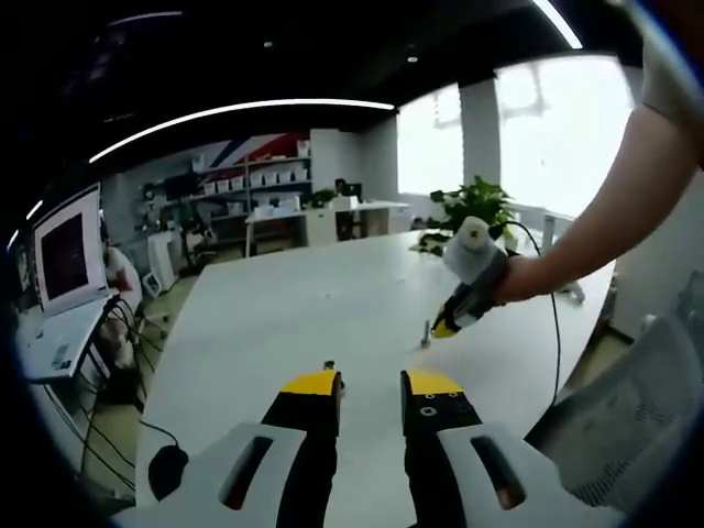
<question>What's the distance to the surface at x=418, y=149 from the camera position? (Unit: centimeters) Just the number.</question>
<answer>374.7</answer>
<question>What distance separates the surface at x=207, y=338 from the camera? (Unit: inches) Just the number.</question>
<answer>17.9</answer>
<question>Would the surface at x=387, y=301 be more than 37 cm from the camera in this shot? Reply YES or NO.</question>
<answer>YES.</answer>
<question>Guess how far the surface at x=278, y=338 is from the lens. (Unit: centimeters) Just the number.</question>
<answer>47.8</answer>
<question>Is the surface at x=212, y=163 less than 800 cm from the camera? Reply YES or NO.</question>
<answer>YES.</answer>
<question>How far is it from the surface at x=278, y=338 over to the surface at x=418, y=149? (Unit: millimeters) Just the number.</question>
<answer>4167</answer>
